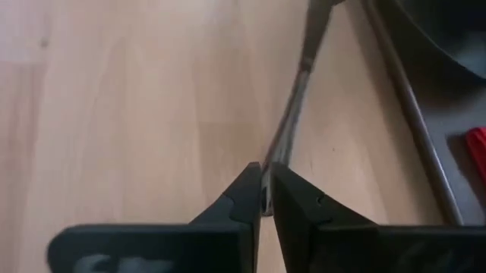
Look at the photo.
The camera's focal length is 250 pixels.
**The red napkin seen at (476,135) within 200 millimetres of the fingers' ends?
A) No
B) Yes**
A

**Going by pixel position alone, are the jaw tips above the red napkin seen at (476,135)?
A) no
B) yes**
A

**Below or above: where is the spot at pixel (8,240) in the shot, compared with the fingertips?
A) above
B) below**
B

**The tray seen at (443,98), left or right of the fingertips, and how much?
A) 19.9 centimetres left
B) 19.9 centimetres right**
B

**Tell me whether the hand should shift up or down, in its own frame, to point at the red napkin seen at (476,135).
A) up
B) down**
B

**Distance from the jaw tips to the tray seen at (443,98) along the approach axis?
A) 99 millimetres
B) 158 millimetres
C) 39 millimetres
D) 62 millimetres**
B

